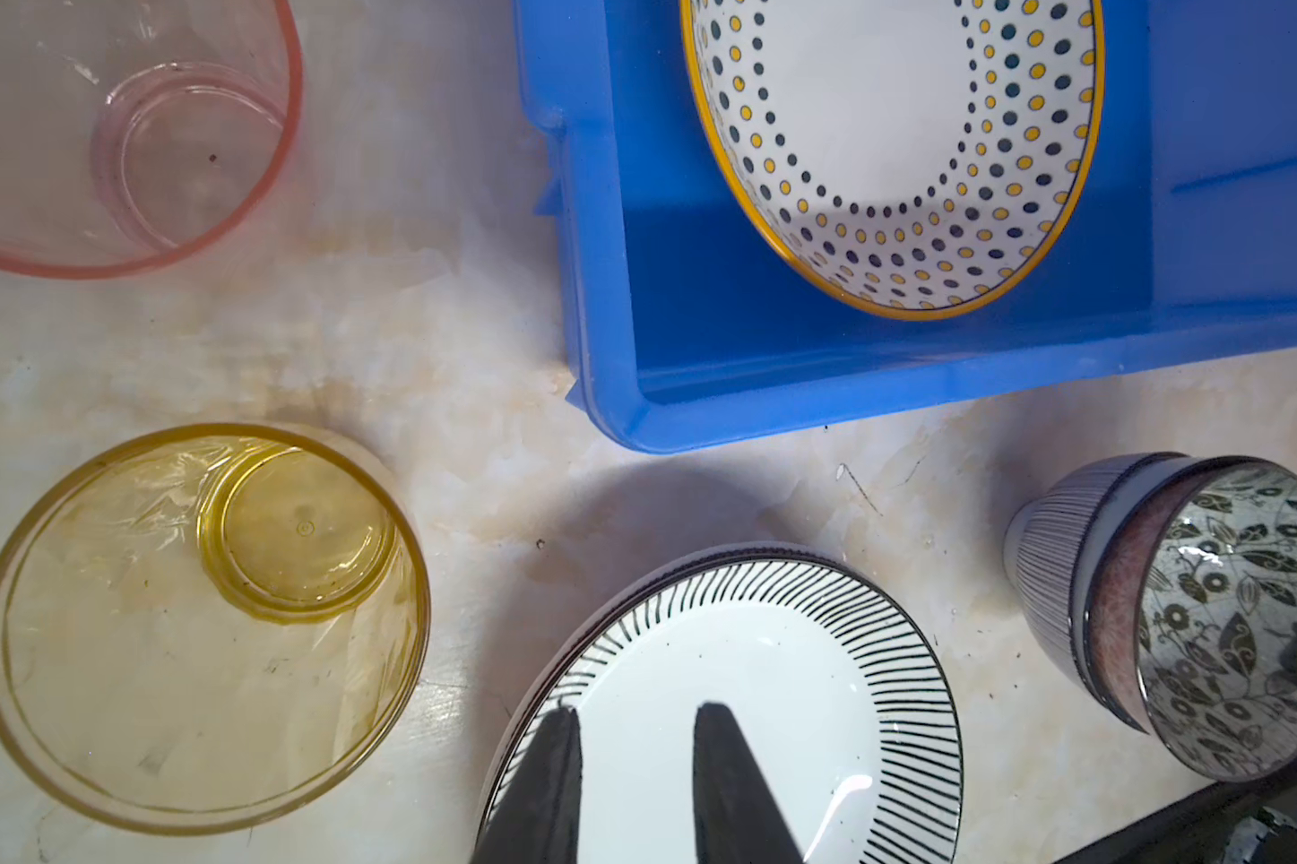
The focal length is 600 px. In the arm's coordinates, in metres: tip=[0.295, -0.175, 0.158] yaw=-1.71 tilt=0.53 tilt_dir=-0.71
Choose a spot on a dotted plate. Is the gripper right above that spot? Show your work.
Dotted plate: pixel (894, 87)
Going straight down, the gripper lands at: (508, 534)
Offset right in the image ≈ 0.164 m
Offset up in the image ≈ 0.176 m
Image right, in the arm's axes = (cos(yaw), sin(yaw)) = (cos(-1.71), sin(-1.71)) = (-0.139, -0.990)
Image up, in the arm's axes = (-sin(yaw), cos(yaw)) = (0.990, -0.139)
Move = offset right × image right + offset up × image up = 0.164 × (-0.139, -0.990) + 0.176 × (0.990, -0.139) = (0.151, -0.187) m
Target = tip + move = (0.295, -0.175) + (0.151, -0.187) = (0.446, -0.362) m
Length of the move = √(0.151² + (-0.187)²) = 0.240 m
Lined up (within 0.02 m)? 0.240 ≥ 0.02, so no
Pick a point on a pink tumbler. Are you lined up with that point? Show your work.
Pink tumbler: pixel (31, 78)
Going straight down, the gripper lands at: (508, 534)
Offset right in the image ≈ -0.144 m
Offset up in the image ≈ 0.142 m
Image right, in the arm's axes = (cos(yaw), sin(yaw)) = (cos(-1.71), sin(-1.71)) = (-0.139, -0.990)
Image up, in the arm's axes = (-sin(yaw), cos(yaw)) = (0.990, -0.139)
Move = offset right × image right + offset up × image up = -0.144 × (-0.139, -0.990) + 0.142 × (0.990, -0.139) = (0.161, 0.123) m
Target = tip + move = (0.295, -0.175) + (0.161, 0.123) = (0.456, -0.052) m
Length of the move = √(0.161² + 0.123²) = 0.203 m
Lined up (within 0.02 m)? 0.203 ≥ 0.02, so no
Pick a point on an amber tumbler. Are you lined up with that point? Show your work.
Amber tumbler: pixel (199, 627)
Going straight down, the gripper lands at: (508, 534)
Offset right in the image ≈ -0.105 m
Offset up in the image ≈ -0.023 m
Image right, in the arm's axes = (cos(yaw), sin(yaw)) = (cos(-1.71), sin(-1.71)) = (-0.139, -0.990)
Image up, in the arm's axes = (-sin(yaw), cos(yaw)) = (0.990, -0.139)
Move = offset right × image right + offset up × image up = -0.105 × (-0.139, -0.990) + (-0.023) × (0.990, -0.139) = (-0.008, 0.107) m
Target = tip + move = (0.295, -0.175) + (-0.008, 0.107) = (0.287, -0.068) m
Length of the move = √((-0.008)² + 0.107²) = 0.107 m
Lined up (within 0.02 m)? 0.107 ≥ 0.02, so no
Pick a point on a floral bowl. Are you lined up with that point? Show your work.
Floral bowl: pixel (1241, 609)
Going straight down, the gripper lands at: (508, 534)
Offset right in the image ≈ 0.334 m
Offset up in the image ≈ -0.045 m
Image right, in the arm's axes = (cos(yaw), sin(yaw)) = (cos(-1.71), sin(-1.71)) = (-0.139, -0.990)
Image up, in the arm's axes = (-sin(yaw), cos(yaw)) = (0.990, -0.139)
Move = offset right × image right + offset up × image up = 0.334 × (-0.139, -0.990) + (-0.045) × (0.990, -0.139) = (-0.091, -0.324) m
Target = tip + move = (0.295, -0.175) + (-0.091, -0.324) = (0.204, -0.499) m
Length of the move = √((-0.091)² + (-0.324)²) = 0.337 m
Lined up (within 0.02 m)? 0.337 ≥ 0.02, so no
